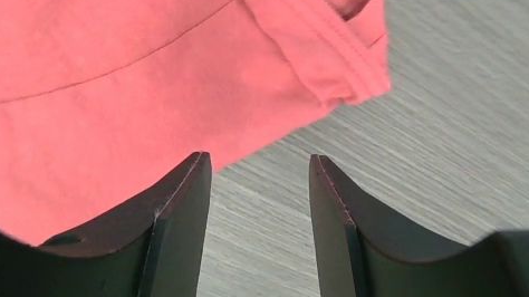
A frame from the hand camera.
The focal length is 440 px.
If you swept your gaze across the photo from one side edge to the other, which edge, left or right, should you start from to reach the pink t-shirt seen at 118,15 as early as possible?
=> left
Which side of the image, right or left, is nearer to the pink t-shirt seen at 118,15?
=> left
